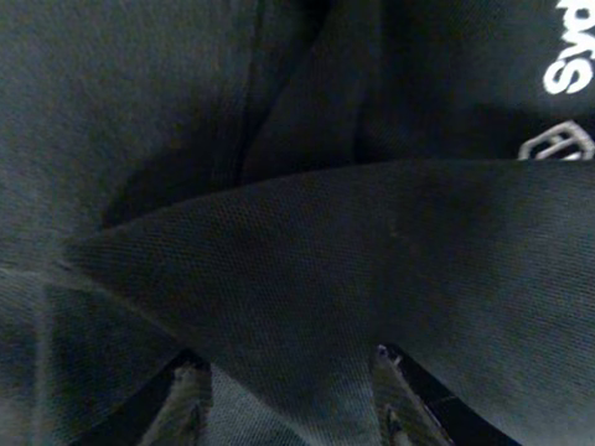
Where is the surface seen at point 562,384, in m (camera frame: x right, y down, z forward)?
(0.071, 0.043, 0.107)

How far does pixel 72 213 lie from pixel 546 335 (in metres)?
0.13

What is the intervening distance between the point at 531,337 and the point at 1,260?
146 mm

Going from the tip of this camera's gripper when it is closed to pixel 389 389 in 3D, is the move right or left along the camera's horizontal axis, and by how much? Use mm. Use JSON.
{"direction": "right", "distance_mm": 21}

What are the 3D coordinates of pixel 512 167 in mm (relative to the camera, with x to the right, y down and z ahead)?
(55, -14, 103)

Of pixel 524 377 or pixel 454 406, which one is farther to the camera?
pixel 524 377

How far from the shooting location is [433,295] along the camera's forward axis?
10.9cm

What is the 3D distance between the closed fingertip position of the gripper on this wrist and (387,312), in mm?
31

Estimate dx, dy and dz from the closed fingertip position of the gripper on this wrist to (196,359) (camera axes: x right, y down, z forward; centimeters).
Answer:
(-2.1, -0.4, -0.6)

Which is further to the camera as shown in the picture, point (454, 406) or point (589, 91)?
point (589, 91)

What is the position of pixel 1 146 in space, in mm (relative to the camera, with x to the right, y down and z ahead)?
(-80, -21, 107)

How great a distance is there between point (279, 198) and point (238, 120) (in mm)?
27

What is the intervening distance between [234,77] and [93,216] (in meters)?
0.06

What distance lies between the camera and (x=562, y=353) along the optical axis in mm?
106

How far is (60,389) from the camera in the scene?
113 mm

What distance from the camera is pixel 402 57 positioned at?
107mm

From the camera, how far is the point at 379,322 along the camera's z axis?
0.354 ft

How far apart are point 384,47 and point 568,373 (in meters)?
0.10

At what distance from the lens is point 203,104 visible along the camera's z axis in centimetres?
10.8

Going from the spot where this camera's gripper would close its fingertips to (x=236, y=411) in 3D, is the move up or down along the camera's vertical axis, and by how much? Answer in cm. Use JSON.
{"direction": "down", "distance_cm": 1.9}

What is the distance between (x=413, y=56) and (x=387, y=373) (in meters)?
0.08

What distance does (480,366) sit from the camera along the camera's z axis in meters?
0.11

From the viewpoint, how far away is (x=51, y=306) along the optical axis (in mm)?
114

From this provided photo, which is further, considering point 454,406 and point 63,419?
point 63,419

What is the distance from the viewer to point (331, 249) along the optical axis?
0.10 metres
